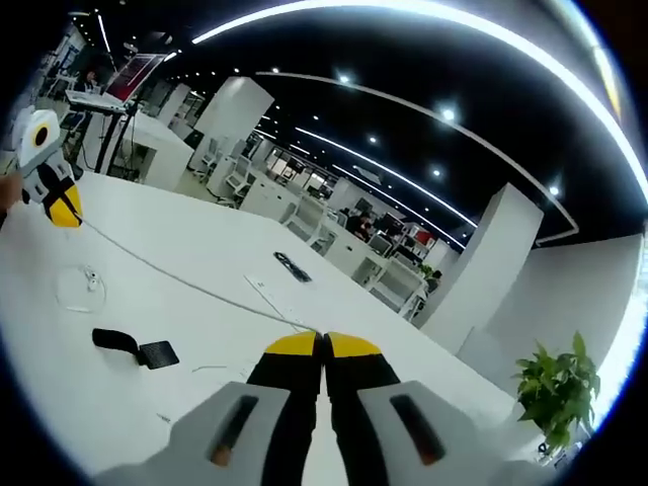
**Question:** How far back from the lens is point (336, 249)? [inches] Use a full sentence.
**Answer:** The range from the camera to point (336, 249) is 97 inches.

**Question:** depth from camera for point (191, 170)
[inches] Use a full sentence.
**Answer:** The camera is separated from point (191, 170) by 152 inches.

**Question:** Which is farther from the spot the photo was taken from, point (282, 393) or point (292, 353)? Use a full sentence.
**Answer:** Of the pair point (282, 393) and point (292, 353), the one farther out is point (292, 353).

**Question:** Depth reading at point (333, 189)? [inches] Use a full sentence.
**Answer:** Point (333, 189) appears at a camera distance of 186 inches.

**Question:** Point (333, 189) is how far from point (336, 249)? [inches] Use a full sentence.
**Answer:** A string stretched from point (336, 249) to point (333, 189) would measure 101 inches.

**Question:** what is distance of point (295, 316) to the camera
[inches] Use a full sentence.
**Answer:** Point (295, 316) sits 19 inches from the camera.

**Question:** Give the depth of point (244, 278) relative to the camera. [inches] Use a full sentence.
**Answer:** The camera is separated from point (244, 278) by 20 inches.

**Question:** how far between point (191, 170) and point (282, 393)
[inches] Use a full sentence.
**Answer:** The distance separating point (191, 170) and point (282, 393) is roughly 197 inches.

